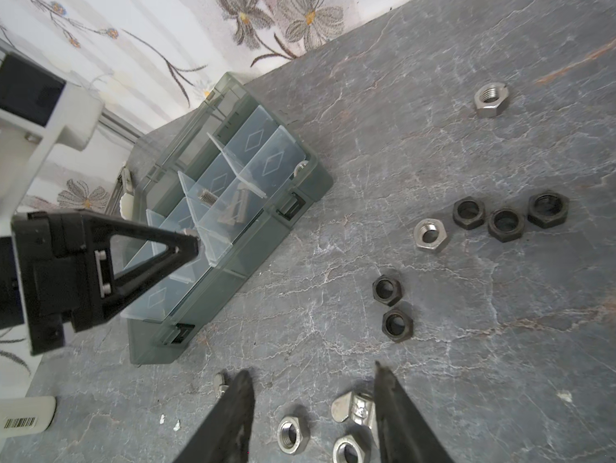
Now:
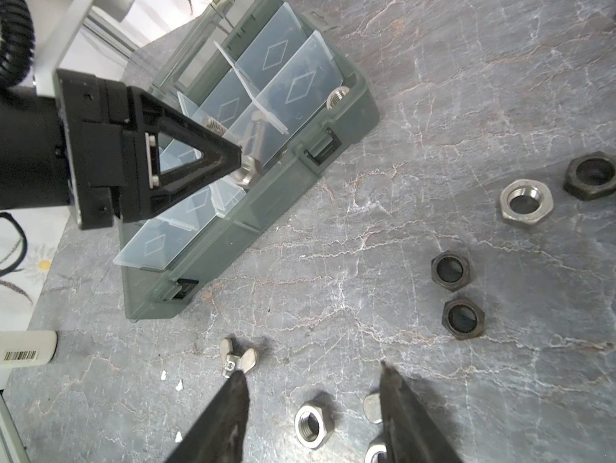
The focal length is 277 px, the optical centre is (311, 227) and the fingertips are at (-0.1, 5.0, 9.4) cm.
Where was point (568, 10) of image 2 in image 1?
[448, 104]
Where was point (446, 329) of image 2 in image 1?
[387, 336]
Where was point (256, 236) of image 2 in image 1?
[243, 282]
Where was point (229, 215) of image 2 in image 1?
[219, 265]
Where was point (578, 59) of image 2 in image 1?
[456, 136]
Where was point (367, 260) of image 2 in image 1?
[330, 291]
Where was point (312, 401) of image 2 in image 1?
[291, 414]
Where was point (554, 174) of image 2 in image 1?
[448, 213]
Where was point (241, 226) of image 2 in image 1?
[230, 273]
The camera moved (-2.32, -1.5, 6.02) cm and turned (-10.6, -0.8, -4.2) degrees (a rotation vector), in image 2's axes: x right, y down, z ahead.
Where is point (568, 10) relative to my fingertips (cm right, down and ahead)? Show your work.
Match in image 1: (448, 104)
Lens distortion: small
Corrected for the turn = (448, 104) rotated by (10.6, 0.8, 4.2) degrees = (479, 47)
Parallax in x = 479 - 568 = -89 px
Pixels from centre = 479 - 311 = 168 px
Depth = (focal length * move right - pixels from centre * move ahead) / parallax = (277 * (-2.32) - 168 * 6.02) / (-89) = (-642.64 - 1011.36) / (-89) = -1654 / (-89) = 18.6 cm
Right of the camera ≈ 17.3 cm
Down from the camera ≈ -13.8 cm
Offset = (right, down, depth) - fingertips = (17.3, -13.8, 18.6) - (-0.1, 5.0, 9.4) = (17.4, -18.8, 9.2) cm
Between the fingers? no
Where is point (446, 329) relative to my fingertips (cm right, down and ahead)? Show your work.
Match in image 1: (387, 336)
Lens distortion: small
Corrected for the turn = (387, 336) rotated by (10.6, 0.8, 4.2) degrees = (381, 286)
Parallax in x = 381 - 446 = -65 px
Pixels from centre = 381 - 311 = 70 px
Depth = (focal length * move right - pixels from centre * move ahead) / parallax = (277 * (-2.32) - 70 * 6.02) / (-65) = (-642.64 - 421.4) / (-65) = -1064.04 / (-65) = 16.4 cm
Right of the camera ≈ 7.9 cm
Down from the camera ≈ 5.6 cm
Offset = (right, down, depth) - fingertips = (7.9, 5.6, 16.4) - (-0.1, 5.0, 9.4) = (8.0, 0.6, 7.0) cm
Between the fingers? no
